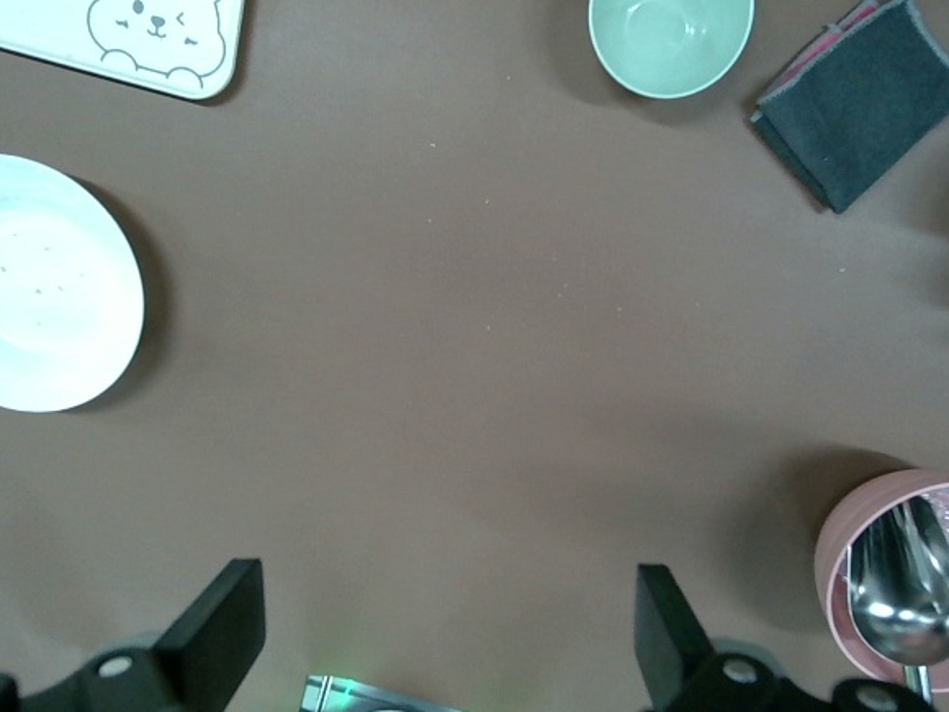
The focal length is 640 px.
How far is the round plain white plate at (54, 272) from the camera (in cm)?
57.0
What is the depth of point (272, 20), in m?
0.52
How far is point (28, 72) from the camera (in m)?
0.54
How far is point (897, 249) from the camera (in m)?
0.55
